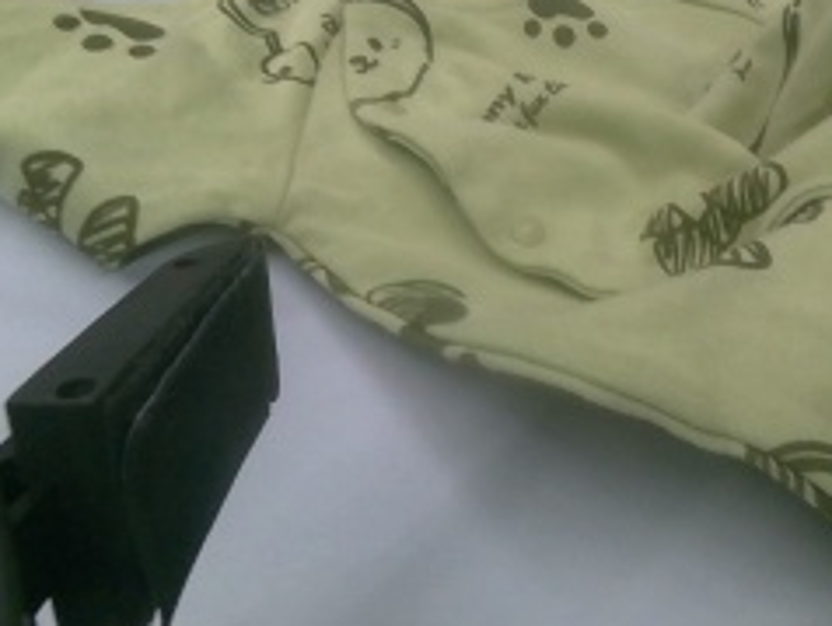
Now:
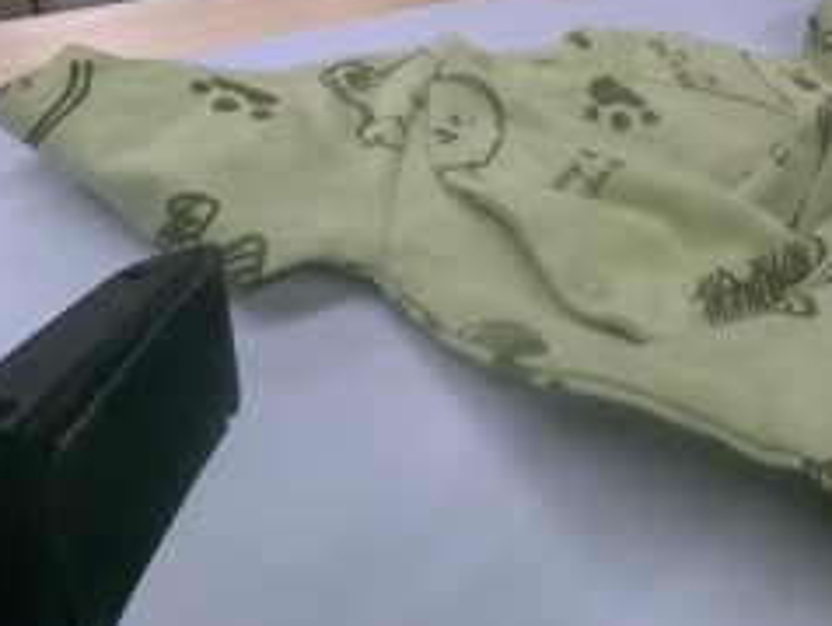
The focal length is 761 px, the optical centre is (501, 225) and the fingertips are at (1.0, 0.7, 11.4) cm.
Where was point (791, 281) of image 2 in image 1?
[749, 217]
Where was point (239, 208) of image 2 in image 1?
[108, 165]
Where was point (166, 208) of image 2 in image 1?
[20, 170]
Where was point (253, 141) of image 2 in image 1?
[129, 84]
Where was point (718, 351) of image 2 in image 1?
[653, 315]
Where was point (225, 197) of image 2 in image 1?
[91, 153]
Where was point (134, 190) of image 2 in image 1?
out of view
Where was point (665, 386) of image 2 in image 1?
[589, 361]
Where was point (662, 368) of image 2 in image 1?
[587, 339]
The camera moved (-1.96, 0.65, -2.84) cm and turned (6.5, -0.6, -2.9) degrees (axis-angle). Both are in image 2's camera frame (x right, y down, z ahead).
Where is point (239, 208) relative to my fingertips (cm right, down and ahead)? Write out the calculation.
In image 1: (108, 165)
Lens distortion: small
With the camera's turn undone = (108, 165) rotated by (-6.5, 0.6, 2.9) degrees = (121, 232)
Parallax in x = 121 - 239 = -118 px
Pixels from centre = 121 - 501 = -380 px
Depth = (focal length × move right - pixels from centre × move ahead) / parallax = (761 × (-1.96) - (-380) × (-2.84)) / (-118) = (-1491.56 - 1079.2) / (-118) = -2570.76 / (-118) = 21.8 cm
Right of the camera = (x - centre x) × depth / focal length = (239 - 501) × 21.8 / 761 = -7.5 cm
Down from the camera = (y - centre y) × depth / focal length = (208 - 225) × 21.8 / 761 = -0.5 cm
From the fingertips = (right, down, depth) - fingertips = (-7.5, -0.5, 21.8) - (1.0, 0.7, 11.4) = (-8.5, -1.2, 10.4) cm
Is that point where the fingertips would close? no
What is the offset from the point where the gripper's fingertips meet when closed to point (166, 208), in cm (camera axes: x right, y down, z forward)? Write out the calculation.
In image 1: (20, 170)
Lens distortion: small
With the camera's turn undone = (20, 170) rotated by (-6.5, 0.6, 2.9) degrees = (34, 233)
Parallax in x = 34 - 166 = -132 px
Pixels from centre = 34 - 501 = -467 px
Depth = (focal length × move right - pixels from centre × move ahead) / parallax = (761 × (-1.96) - (-467) × (-2.84)) / (-132) = (-1491.56 - 1326.28) / (-132) = -2817.84 / (-132) = 21.3 cm
Right of the camera = (x - centre x) × depth / focal length = (166 - 501) × 21.3 / 761 = -9.4 cm
Down from the camera = (y - centre y) × depth / focal length = (208 - 225) × 21.3 / 761 = -0.5 cm
From the fingertips = (right, down, depth) - fingertips = (-9.4, -0.5, 21.3) - (1.0, 0.7, 11.4) = (-10.4, -1.2, 9.9) cm
Is that point where the fingertips would close? no
